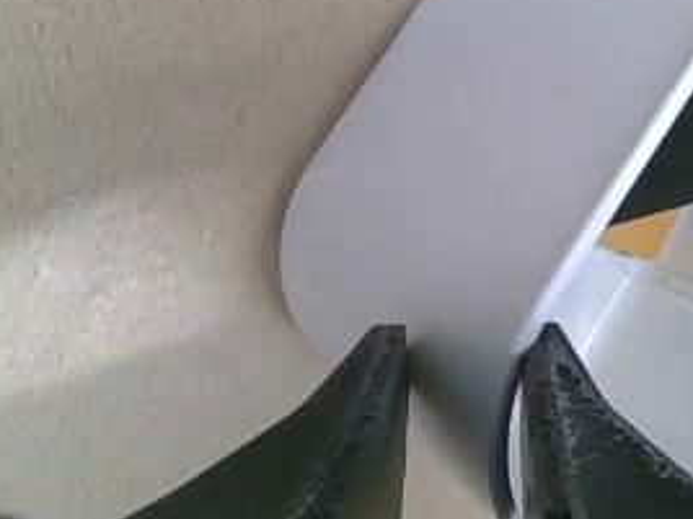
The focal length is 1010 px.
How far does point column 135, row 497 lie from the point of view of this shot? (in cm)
20.5 cm.

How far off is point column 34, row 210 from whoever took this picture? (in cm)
17.7 cm.

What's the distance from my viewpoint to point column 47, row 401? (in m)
0.190 m.

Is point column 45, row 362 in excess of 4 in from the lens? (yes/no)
Yes.

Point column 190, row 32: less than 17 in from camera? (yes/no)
Yes.

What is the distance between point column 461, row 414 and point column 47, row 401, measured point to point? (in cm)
8.3 cm.

